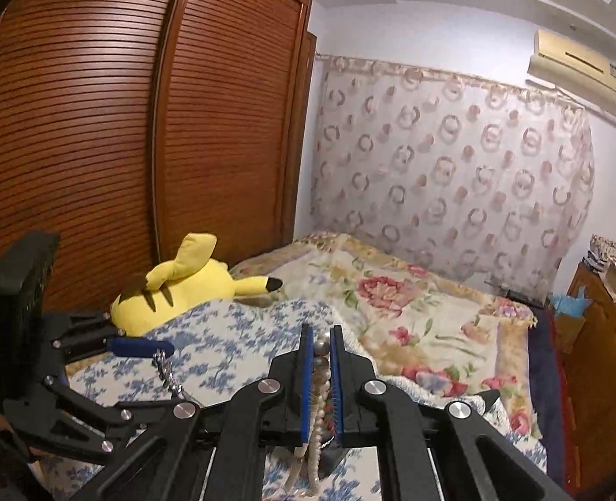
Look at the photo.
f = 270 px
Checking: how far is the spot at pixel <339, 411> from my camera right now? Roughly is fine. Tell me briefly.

About 70 millimetres.

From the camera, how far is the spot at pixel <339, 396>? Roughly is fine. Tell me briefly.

The spot at pixel <339, 396> sits about 75 millimetres away.

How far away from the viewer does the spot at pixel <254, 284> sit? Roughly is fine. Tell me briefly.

Maybe 825 millimetres.

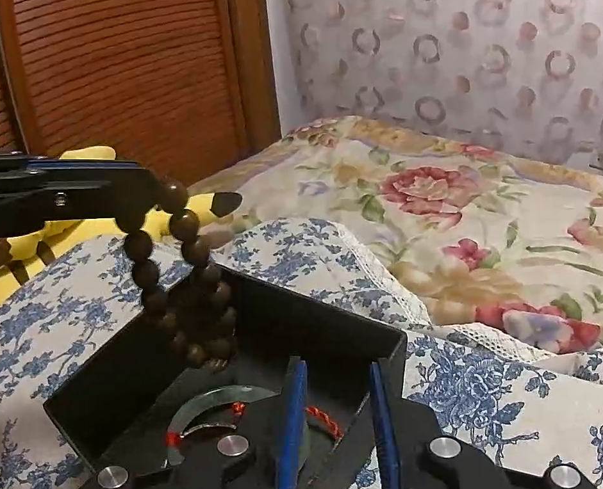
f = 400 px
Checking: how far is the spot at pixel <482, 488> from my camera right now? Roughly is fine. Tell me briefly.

About 58 millimetres.

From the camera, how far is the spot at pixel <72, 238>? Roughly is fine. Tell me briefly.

The spot at pixel <72, 238> sits about 597 millimetres away.

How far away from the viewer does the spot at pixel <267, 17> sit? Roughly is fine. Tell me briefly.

Maybe 1926 millimetres.

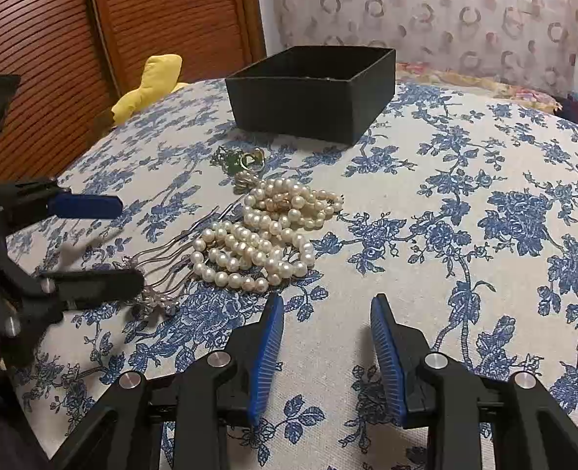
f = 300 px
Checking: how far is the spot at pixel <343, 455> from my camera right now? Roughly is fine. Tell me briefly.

About 93 millimetres.

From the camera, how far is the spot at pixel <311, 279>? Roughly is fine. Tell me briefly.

The spot at pixel <311, 279> sits about 155 millimetres away.

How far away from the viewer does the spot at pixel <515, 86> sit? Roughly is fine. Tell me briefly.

Maybe 960 millimetres.

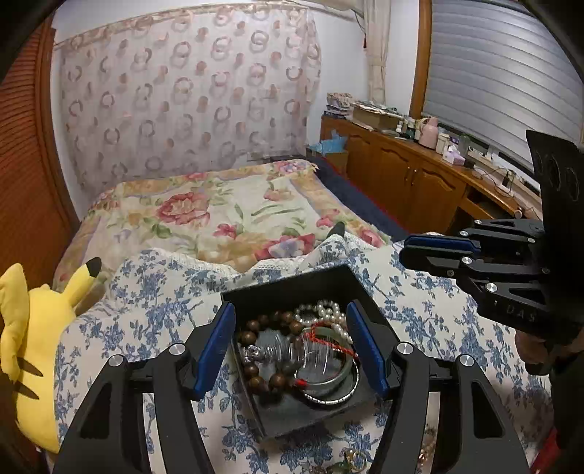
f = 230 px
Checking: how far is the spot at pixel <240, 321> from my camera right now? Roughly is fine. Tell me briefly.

About 208 millimetres.

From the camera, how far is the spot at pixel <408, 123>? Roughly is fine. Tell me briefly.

The spot at pixel <408, 123> sits about 1434 millimetres away.

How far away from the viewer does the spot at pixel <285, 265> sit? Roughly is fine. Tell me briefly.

Maybe 646 millimetres.

